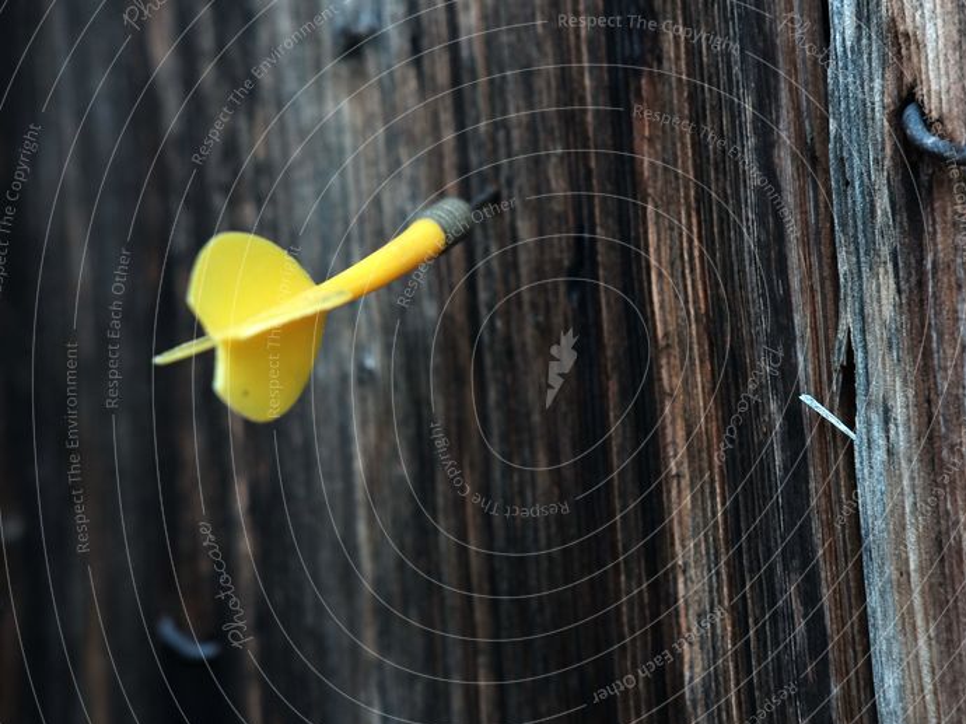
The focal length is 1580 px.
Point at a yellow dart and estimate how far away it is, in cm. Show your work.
Location: (290, 307)
Endpoints: (156, 363), (469, 206)
Size in pixels = sqrt((469 - 156)^2 + (363 - 206)^2) = 350 px
Real size ≈ 8.5 cm
Depth = focal length * real size / size in pixels = 1580 * 8.5 / 350 = 38.4 cm
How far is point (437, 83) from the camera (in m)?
0.409
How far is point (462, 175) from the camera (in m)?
0.411
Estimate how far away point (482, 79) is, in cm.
40.8
